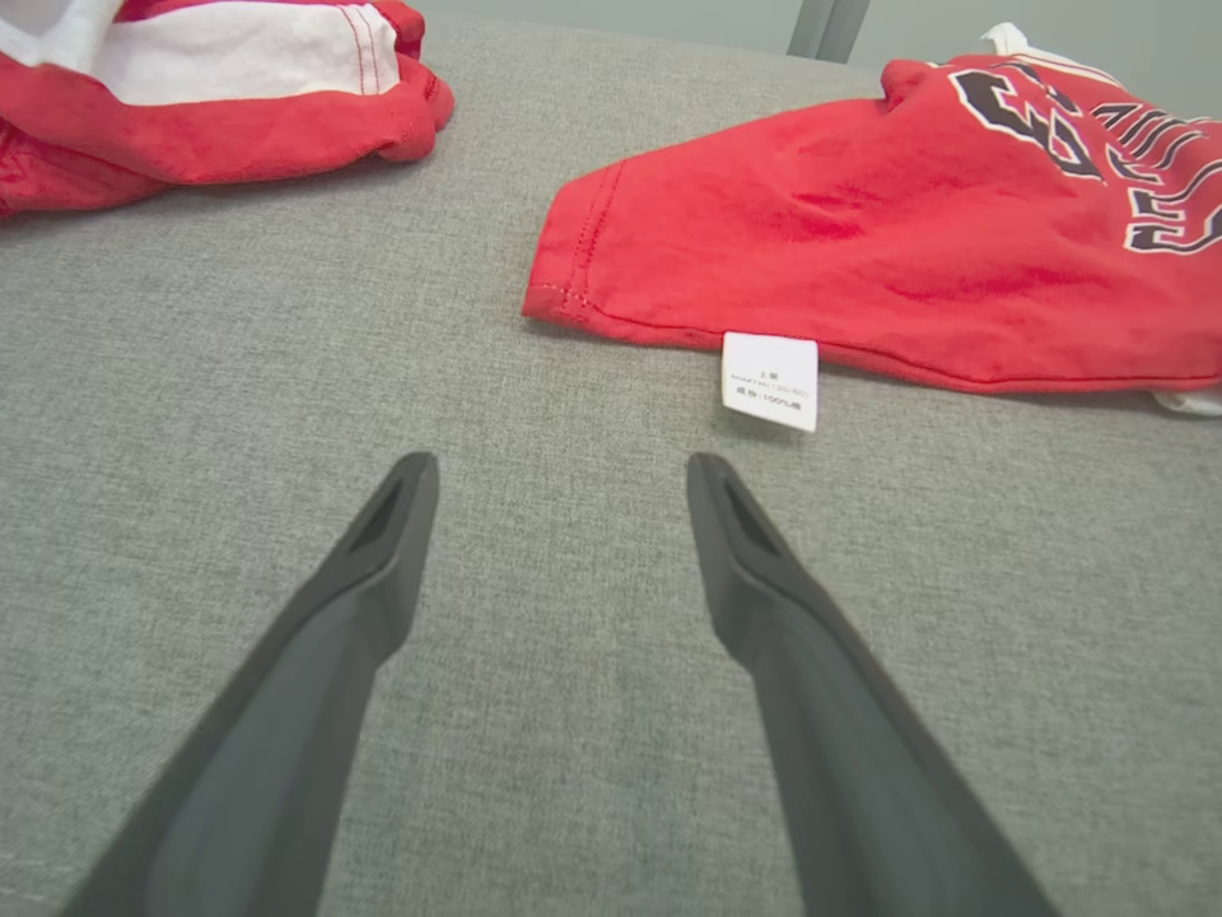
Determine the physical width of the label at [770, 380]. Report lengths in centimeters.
About 2.7 cm.
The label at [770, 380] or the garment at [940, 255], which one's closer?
That's the label.
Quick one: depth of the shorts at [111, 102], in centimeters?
Depth: 19.2 cm.
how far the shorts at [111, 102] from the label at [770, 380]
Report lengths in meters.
Around 0.222 m.
